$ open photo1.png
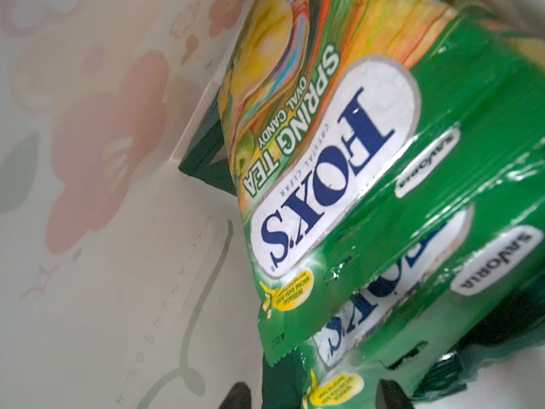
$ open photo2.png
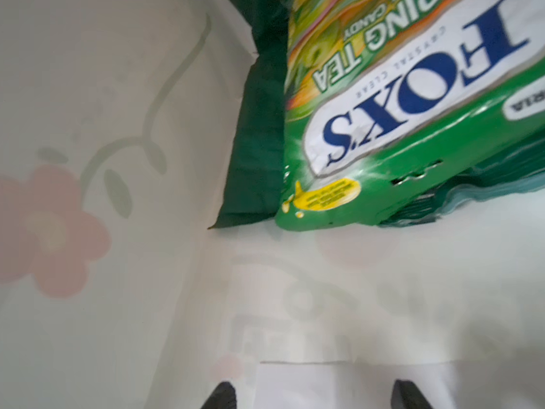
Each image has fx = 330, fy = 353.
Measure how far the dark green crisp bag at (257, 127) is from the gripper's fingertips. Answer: 139 mm
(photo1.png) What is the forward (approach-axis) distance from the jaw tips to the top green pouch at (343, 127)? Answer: 49 mm
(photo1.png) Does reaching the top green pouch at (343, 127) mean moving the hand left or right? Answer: right
